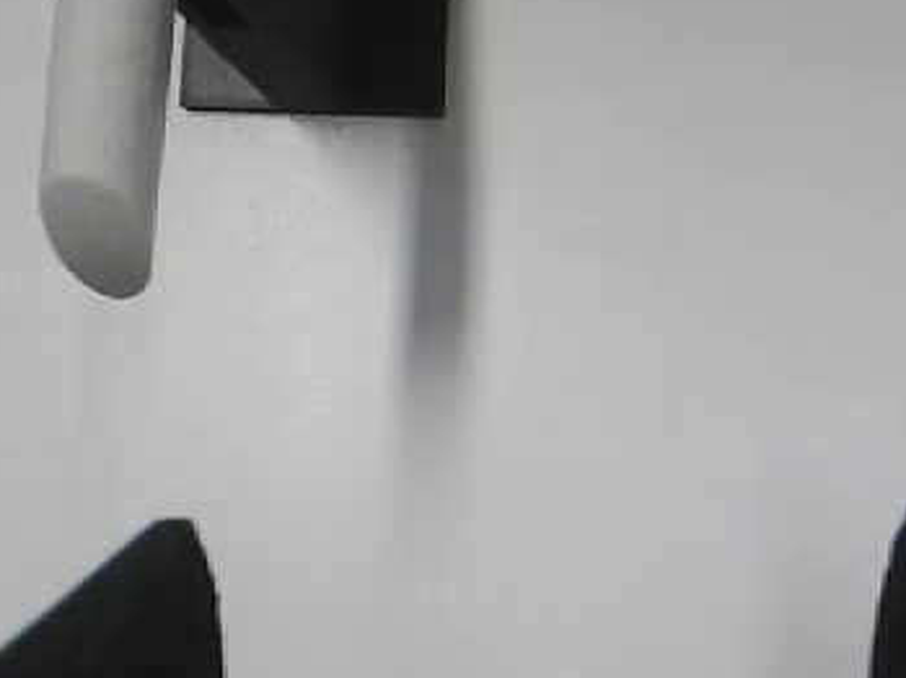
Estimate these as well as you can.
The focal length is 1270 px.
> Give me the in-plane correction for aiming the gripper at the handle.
7.6 cm left; 3.0 cm up
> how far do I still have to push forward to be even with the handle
Around 13.6 cm
